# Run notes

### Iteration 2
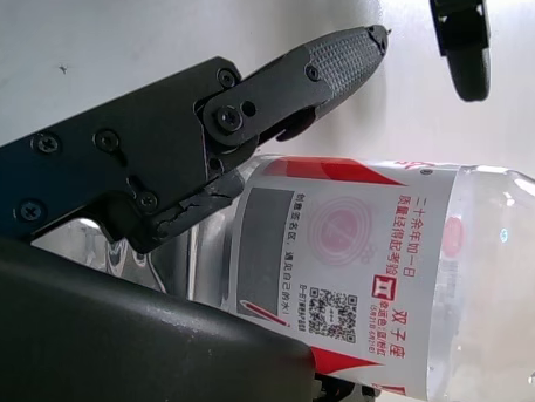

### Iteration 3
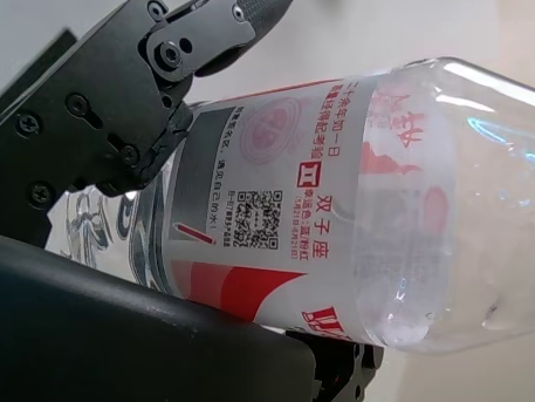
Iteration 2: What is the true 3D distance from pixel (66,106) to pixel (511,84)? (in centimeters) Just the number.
38.8

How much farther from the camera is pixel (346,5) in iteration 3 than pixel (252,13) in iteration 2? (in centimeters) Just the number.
21.6

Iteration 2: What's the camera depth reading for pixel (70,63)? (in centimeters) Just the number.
14.5

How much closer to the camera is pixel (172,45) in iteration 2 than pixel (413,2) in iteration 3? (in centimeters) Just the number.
35.5

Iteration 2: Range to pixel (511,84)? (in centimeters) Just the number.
40.6

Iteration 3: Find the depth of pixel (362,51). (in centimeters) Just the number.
43.4

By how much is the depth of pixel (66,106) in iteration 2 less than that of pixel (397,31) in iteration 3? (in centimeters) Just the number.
34.8

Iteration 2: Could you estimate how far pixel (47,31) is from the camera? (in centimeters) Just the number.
13.8

